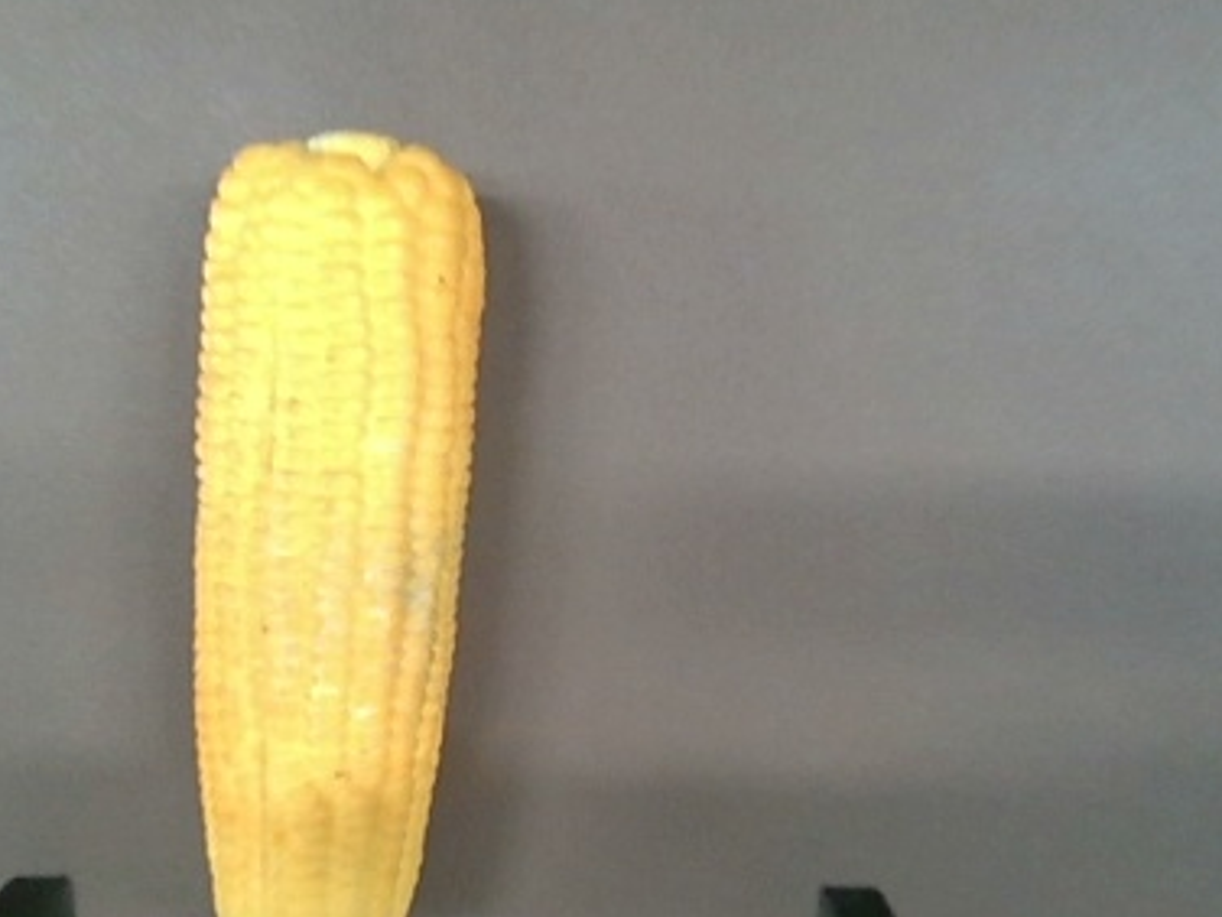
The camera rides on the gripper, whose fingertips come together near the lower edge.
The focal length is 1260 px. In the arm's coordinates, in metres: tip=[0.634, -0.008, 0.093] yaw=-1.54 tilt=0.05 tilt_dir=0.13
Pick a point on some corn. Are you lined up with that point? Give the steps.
Corn: pixel (342, 274)
Where the gripper would land: (487, 710)
Error right in the image ≈ -0.020 m
Error up in the image ≈ 0.087 m
Image right, in the arm's axes = (cos(yaw), sin(yaw)) = (cos(-1.54), sin(-1.54)) = (0.031, -1.000)
Image up, in the arm's axes = (-sin(yaw), cos(yaw)) = (1.000, 0.031)
Move = error right · image right + error up · image up = -0.020 · (0.031, -1.000) + 0.087 · (1.000, 0.031) = (0.086, 0.023) m
Goal = tip + move = (0.634, -0.008) + (0.086, 0.023) = (0.720, 0.015) m
Length of the move = √(0.086² + 0.023²) = 0.089 m
Lined up (within 0.02 m)? 0.089 ≥ 0.02, so no
